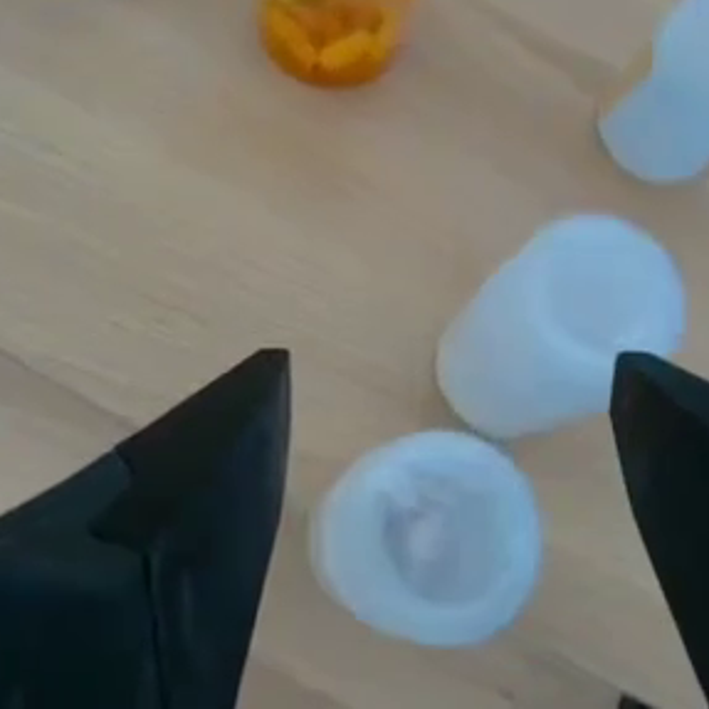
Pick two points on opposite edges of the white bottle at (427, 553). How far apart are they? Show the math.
True size ≈ 3.1 cm
Edges: (427, 431), (427, 643)
Size in the image = 643 - 431 = 212 px
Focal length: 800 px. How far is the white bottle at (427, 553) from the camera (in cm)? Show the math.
Depth = focal length × true size / size in the image = 800 × 3.1 / 212 = 11.7 cm
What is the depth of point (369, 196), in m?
0.205
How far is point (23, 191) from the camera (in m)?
0.193
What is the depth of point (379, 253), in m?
0.201
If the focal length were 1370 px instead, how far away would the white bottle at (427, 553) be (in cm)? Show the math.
Depth = focal length × true size / size in the image = 1370 × 3.1 / 212 = 20.0 cm
